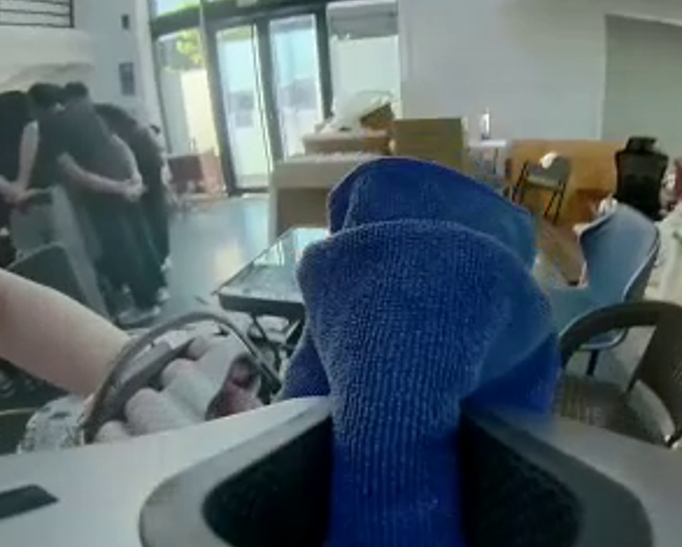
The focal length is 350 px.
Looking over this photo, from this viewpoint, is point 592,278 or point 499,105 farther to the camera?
point 499,105

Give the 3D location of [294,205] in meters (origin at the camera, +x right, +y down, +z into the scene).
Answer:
(-0.381, -0.534, 2.799)

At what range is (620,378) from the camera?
3.759 ft

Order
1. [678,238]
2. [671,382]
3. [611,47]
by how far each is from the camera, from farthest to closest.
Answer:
[611,47] > [678,238] > [671,382]

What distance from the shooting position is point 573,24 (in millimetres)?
2665

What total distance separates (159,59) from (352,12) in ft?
9.13

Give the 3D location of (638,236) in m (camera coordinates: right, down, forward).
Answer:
(0.948, -0.094, 0.879)

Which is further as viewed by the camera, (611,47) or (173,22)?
(173,22)

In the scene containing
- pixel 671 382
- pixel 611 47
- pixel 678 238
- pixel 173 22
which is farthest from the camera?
pixel 173 22

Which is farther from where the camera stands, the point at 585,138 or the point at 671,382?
the point at 585,138

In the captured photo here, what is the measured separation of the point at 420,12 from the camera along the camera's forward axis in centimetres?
307.0

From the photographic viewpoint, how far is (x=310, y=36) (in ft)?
12.28

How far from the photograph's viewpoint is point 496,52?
3.05m

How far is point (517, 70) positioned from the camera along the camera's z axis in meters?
3.08

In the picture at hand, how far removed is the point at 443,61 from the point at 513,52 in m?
0.79

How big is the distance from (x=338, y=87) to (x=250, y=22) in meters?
1.48

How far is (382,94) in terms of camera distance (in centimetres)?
313.9

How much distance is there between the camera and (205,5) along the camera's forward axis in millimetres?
3756

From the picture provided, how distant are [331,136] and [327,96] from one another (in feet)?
4.53

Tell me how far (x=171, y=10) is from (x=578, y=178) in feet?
18.48

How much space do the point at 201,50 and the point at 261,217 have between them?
7.913 feet

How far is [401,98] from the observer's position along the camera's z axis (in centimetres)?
355.8

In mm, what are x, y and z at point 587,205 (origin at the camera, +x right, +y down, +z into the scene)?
(2741, -702, 3271)
